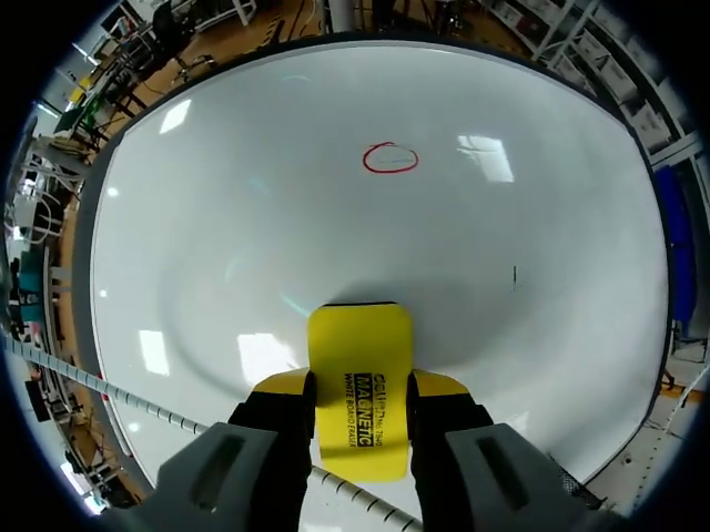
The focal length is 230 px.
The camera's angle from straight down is 7 degrees.
